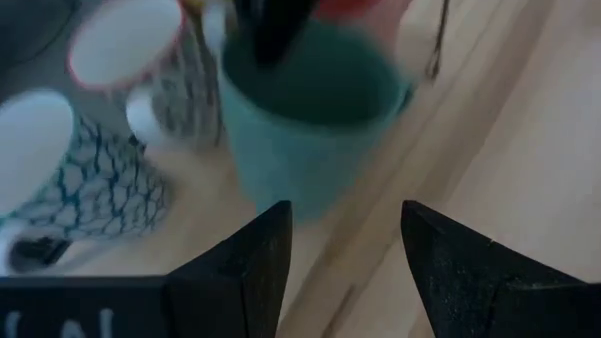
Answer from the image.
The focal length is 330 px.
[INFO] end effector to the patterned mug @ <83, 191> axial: 7.3 centimeters
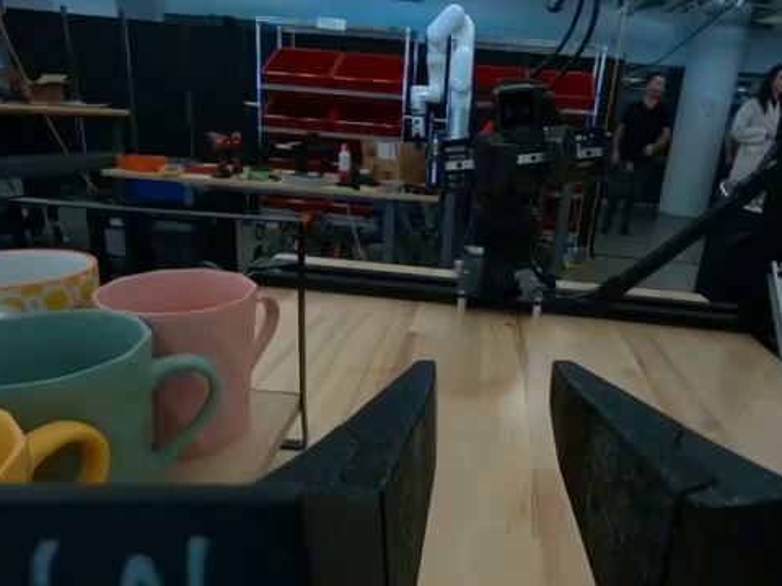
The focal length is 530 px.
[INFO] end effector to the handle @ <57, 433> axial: 7.2 centimeters
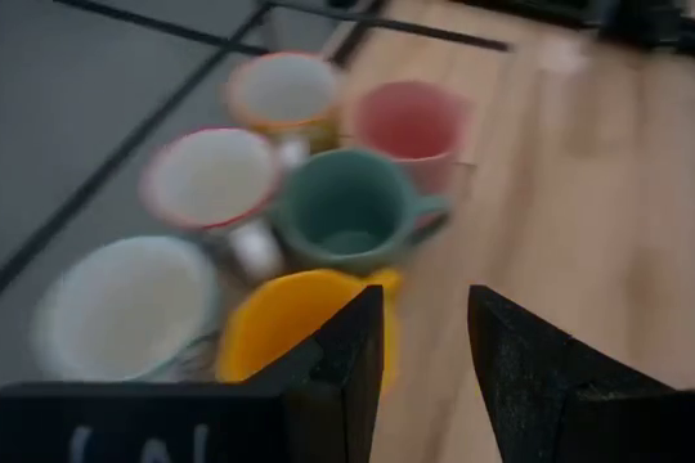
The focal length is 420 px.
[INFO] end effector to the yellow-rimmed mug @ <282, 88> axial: 24.6 centimeters
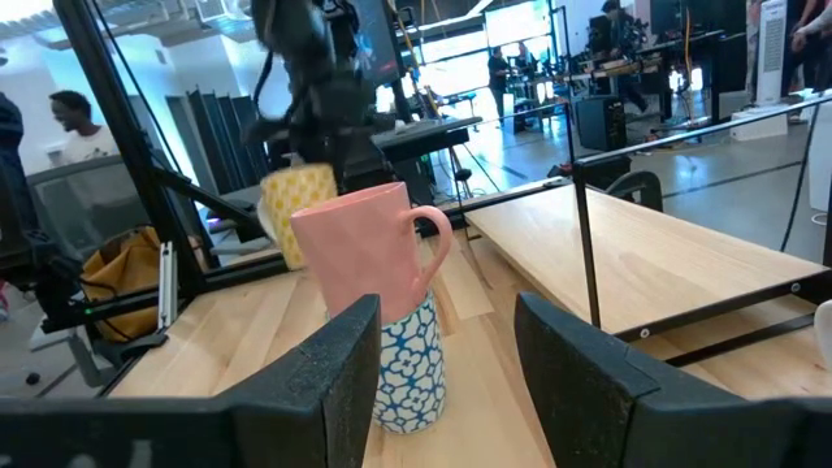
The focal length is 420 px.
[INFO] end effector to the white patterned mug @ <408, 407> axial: 16.2 centimeters
